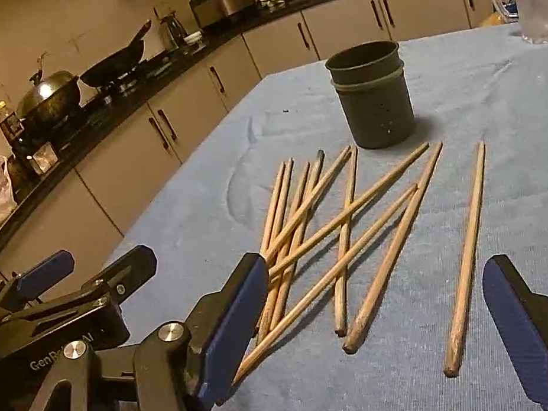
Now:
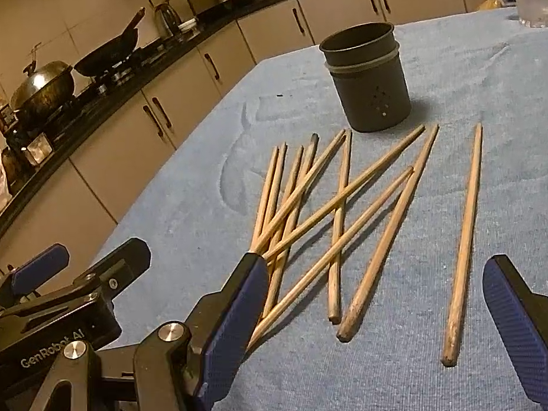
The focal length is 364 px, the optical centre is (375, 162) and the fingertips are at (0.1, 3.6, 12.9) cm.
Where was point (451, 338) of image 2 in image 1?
[454, 350]
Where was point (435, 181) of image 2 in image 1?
[439, 197]
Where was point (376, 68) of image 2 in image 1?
[381, 86]
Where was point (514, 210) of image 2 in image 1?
[515, 225]
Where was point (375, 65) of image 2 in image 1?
[380, 84]
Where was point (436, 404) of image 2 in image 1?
out of view
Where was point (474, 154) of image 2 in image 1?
[477, 171]
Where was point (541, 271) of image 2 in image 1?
[541, 286]
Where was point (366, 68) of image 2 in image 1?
[372, 86]
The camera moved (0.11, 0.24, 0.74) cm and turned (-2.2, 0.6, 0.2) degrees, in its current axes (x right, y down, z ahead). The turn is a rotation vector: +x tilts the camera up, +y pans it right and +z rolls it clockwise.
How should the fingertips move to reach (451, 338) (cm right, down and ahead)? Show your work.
Match in image 1: (454, 350)
Lens distortion: too large to triangulate
Depth ≈ 18.0 cm
Right of the camera ≈ 4.2 cm
Down from the camera ≈ 9.7 cm
From the fingertips = (right, down, depth) − fingertips = (4.2, 9.7, 18.0) − (0.1, 3.6, 12.9) = (4.1, 6.1, 5.1) cm
Is that point where the fingertips would close? no
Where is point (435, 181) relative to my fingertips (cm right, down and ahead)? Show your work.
Match in image 1: (439, 197)
Lens distortion: small
With the camera's turn undone = (439, 197) rotated by (2.2, -0.6, -0.2) degrees = (435, 183)
Parallax in y = 183 − 181 = 2 px, too small to triangulate
Depth ≈ 30.3 cm
Right of the camera = (x − centre x) × depth / focal length = (435 − 375) × 30.3 / 364 = 5.0 cm
Down from the camera = (y − centre y) × depth / focal length = (181 − 162) × 30.3 / 364 = 1.6 cm
From the fingertips = (right, down, depth) − fingertips = (5.0, 1.6, 30.3) − (0.1, 3.6, 12.9) = (4.9, -2.0, 17.4) cm
Is that point where the fingertips would close? no
